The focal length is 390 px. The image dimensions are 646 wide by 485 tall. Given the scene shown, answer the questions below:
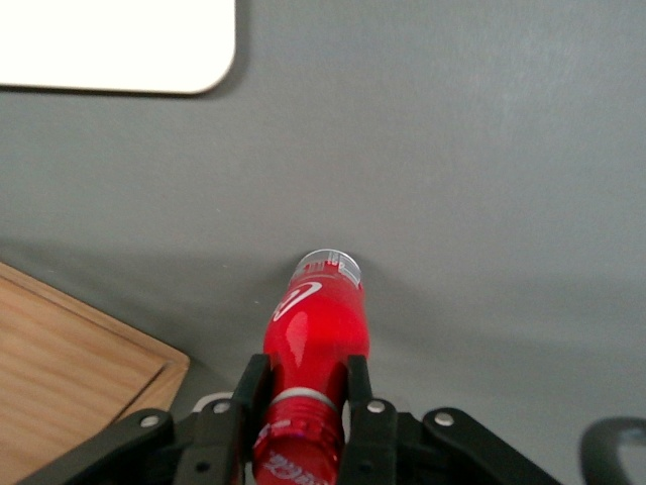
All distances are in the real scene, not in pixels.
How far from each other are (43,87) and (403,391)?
37.0 centimetres

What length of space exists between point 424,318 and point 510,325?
71 mm

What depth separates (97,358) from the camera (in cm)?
26.3

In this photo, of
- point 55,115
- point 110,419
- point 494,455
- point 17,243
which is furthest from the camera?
point 17,243

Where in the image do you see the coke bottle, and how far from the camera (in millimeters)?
(314, 327), 159 millimeters

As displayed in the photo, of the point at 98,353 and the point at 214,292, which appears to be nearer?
the point at 98,353

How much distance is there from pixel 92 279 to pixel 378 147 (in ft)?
0.832

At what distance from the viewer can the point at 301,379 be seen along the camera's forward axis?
133 mm

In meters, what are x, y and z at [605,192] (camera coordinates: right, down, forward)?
(0.209, -0.038, 0.290)

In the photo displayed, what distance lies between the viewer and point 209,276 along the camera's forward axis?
0.314 m

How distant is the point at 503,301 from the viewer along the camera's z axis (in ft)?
1.023

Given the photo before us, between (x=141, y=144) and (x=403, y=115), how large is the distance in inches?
7.77

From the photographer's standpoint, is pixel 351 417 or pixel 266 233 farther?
pixel 266 233

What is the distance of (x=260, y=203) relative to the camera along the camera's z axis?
11.83 inches

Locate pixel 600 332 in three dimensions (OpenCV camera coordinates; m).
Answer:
(0.223, 0.074, 0.315)

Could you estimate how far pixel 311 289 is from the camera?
0.189 meters

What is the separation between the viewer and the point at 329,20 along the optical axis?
0.271 m

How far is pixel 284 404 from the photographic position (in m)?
0.121
